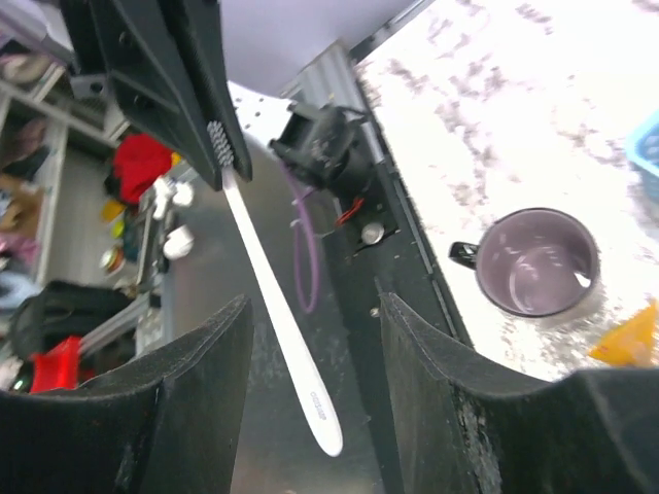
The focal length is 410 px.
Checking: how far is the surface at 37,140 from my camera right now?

2.229 m

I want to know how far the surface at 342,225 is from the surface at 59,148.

2.245 m

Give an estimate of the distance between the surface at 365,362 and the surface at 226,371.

0.385 m

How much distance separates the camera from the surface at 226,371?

0.108 m

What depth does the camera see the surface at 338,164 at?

0.465 m

